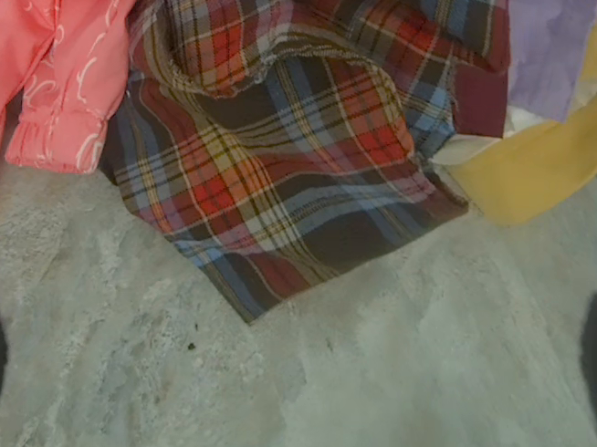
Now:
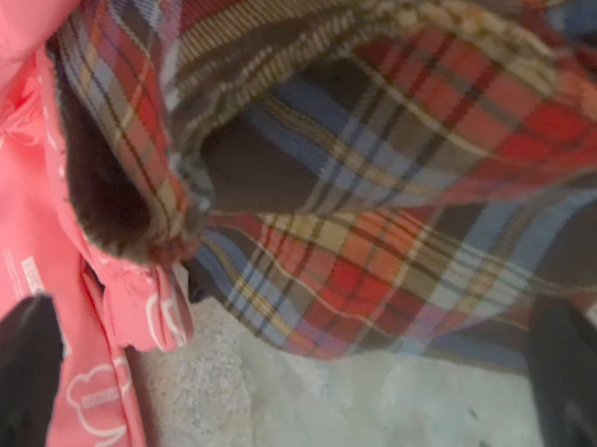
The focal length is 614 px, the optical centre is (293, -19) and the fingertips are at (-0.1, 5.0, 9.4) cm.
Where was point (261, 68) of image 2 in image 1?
[323, 50]
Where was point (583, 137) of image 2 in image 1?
[388, 146]
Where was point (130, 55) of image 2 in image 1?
[229, 12]
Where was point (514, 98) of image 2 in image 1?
[378, 119]
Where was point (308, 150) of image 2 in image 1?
[281, 99]
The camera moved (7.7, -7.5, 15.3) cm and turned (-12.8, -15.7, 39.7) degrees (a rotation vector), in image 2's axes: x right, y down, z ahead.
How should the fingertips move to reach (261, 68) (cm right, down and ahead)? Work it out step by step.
Same point in image 1: (323, 50)
Lens distortion: small
With the camera's turn undone = (323, 50) rotated by (12.8, 15.7, -39.7) degrees = (478, -174)
Shift in y = -174 - 68 = -242 px
Pixels from centre = -174 - (-19) = -155 px
Depth = (focal length * move down - pixels from centre * move ahead) / shift = (614 * (-7.5) - (-155) * 15.3) / (-242) = (-4605 - (-2371.5)) / (-242) = -2233.5 / (-242) = 9.2 cm
Right of the camera = (x - centre x) * depth / focal length = (261 - 293) * 9.2 / 614 = -0.5 cm
Down from the camera = (y - centre y) * depth / focal length = (68 - (-19)) * 9.2 / 614 = 1.3 cm
From the fingertips = (right, down, depth) - fingertips = (-0.5, 1.3, 9.2) - (-0.1, 5.0, 9.4) = (-0.4, -3.7, -0.2) cm
Would the fingertips close on that exact spot? no
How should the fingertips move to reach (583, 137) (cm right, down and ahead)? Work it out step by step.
Same point in image 1: (388, 146)
Lens distortion: small
With the camera's turn undone = (388, 146) rotated by (12.8, 15.7, -39.7) degrees = (602, -141)
Shift in y = -141 - 137 = -278 px
Pixels from centre = -141 - (-19) = -122 px
Depth = (focal length * move down - pixels from centre * move ahead) / shift = (614 * (-7.5) - (-122) * 15.3) / (-278) = (-4605 - (-1866.6)) / (-278) = -2738.4 / (-278) = 9.9 cm
Right of the camera ~ 4.7 cm
Down from the camera ~ 2.3 cm
From the fingertips = (right, down, depth) - fingertips = (4.7, 2.3, 9.9) - (-0.1, 5.0, 9.4) = (4.8, -2.7, 0.5) cm
Would the fingertips close on that exact spot? no
